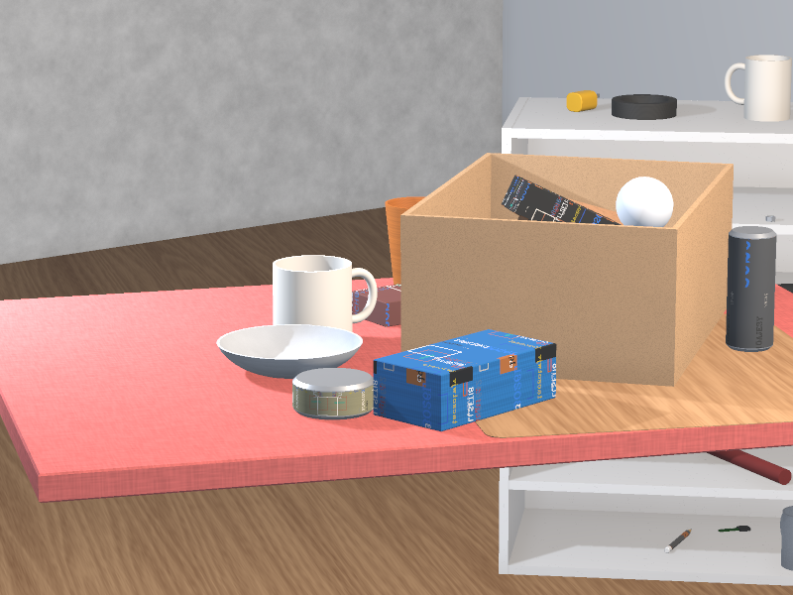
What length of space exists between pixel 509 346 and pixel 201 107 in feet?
12.975

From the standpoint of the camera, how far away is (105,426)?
2.771m

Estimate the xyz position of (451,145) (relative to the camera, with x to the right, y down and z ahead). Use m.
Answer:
(0.144, -0.400, 7.225)

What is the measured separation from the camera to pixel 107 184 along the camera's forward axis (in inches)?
259.73

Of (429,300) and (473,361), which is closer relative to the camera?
(473,361)

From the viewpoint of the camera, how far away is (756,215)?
13.592 feet

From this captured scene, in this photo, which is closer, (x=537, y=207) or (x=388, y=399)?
(x=388, y=399)

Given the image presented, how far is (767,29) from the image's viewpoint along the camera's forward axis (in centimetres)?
648.2

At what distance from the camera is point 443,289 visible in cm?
296.2

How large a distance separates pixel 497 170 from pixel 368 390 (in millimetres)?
599

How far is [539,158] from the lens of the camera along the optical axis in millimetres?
3309

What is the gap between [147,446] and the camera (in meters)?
2.700

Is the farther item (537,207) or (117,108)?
(117,108)

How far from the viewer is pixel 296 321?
3.064 metres

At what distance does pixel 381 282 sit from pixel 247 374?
0.476 m

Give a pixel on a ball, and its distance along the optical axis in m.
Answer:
[644,203], 3.174 m

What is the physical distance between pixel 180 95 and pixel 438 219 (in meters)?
3.799

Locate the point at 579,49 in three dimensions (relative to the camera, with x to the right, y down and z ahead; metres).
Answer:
(0.467, -0.634, 7.028)
